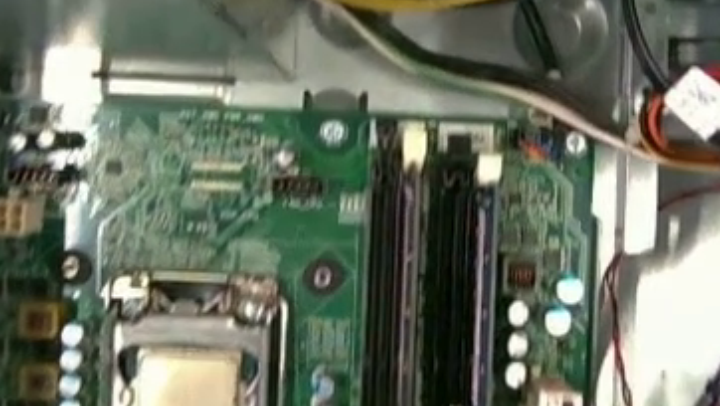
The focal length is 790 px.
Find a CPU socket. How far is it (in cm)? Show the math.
Location: (193, 367)
Edge pixels: (115, 386), (274, 389)
Size in pixels = √((274 − 115)² + (389 − 386)²) = 159 px
Physical size ≈ 4.6 cm
Depth = focal length × physical size / size in pixels = 790 × 4.6 / 159 = 22.9 cm
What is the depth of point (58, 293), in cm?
23.4
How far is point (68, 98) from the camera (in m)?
0.238
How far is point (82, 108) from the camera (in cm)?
23.6
